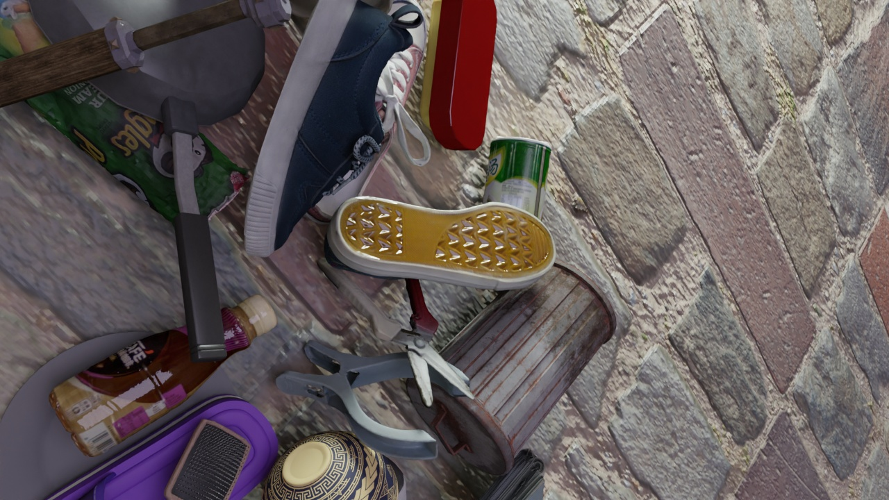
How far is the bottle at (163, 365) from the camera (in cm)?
49.5
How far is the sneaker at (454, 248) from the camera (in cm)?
60.3
